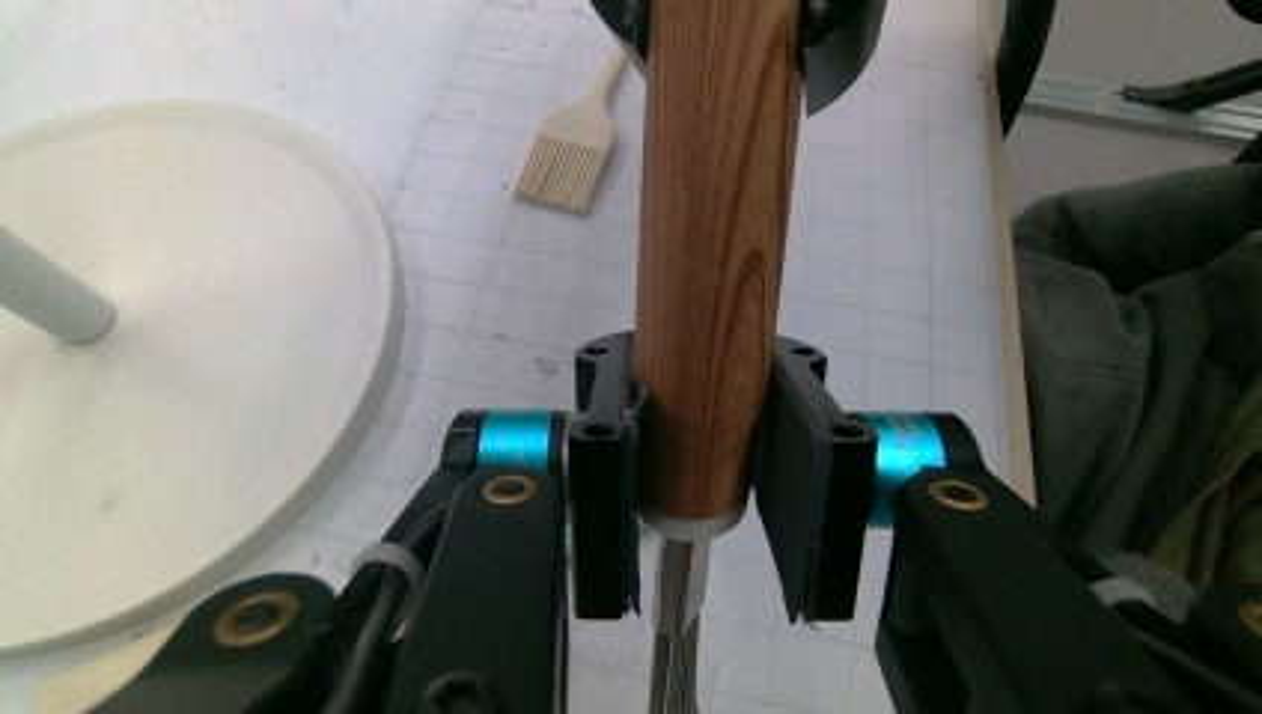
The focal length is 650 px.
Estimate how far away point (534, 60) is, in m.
0.30
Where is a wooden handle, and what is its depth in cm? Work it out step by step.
Pixel: (715, 251)
Endpoints: (638, 255), (780, 262)
Apparent size = √((780 - 638)² + (262 - 255)²) = 142 px
Physical size ≈ 1.7 cm
Distance from the camera = focal length · physical size / apparent size = 650 · 1.7 / 142 = 7.8 cm
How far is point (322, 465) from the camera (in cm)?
20.3
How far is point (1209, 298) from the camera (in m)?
0.34
